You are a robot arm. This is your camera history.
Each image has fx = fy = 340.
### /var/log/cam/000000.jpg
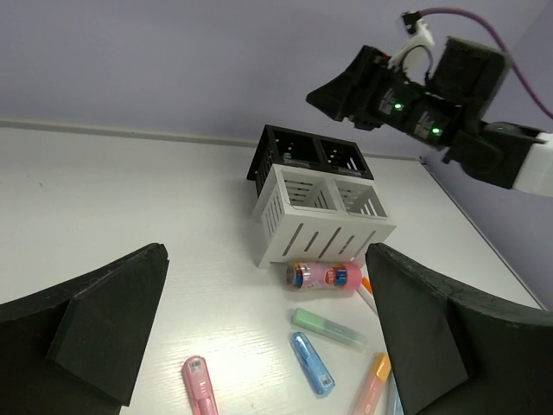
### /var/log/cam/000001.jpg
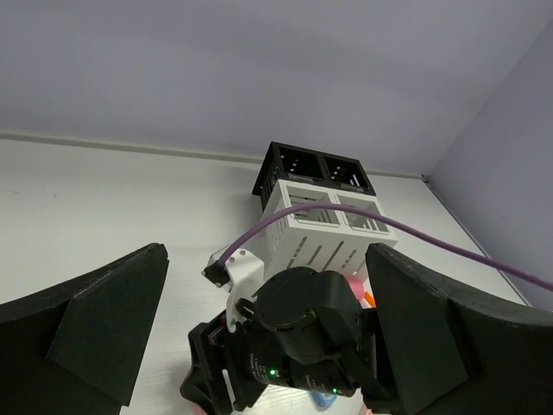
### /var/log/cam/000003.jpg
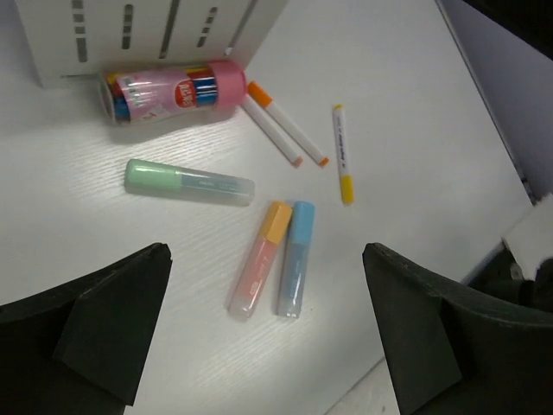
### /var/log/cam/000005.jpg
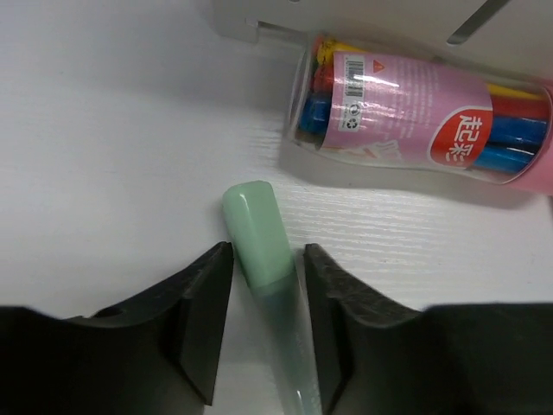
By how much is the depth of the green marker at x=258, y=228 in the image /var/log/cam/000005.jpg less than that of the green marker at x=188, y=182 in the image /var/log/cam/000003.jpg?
16.6 centimeters
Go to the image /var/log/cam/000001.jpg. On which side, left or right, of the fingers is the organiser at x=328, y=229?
Right
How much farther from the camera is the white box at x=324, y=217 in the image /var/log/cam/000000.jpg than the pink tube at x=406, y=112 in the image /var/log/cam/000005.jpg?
35.7 centimeters
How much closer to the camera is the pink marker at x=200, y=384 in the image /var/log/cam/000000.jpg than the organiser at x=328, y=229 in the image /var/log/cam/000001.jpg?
10.6 centimeters
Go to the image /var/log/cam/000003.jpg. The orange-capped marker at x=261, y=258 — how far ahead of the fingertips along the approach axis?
Approximately 8.8 centimeters
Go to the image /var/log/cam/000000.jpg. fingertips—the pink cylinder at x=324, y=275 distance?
Approximately 38.8 centimeters
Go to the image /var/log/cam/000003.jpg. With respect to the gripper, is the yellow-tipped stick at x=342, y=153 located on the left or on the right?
Right
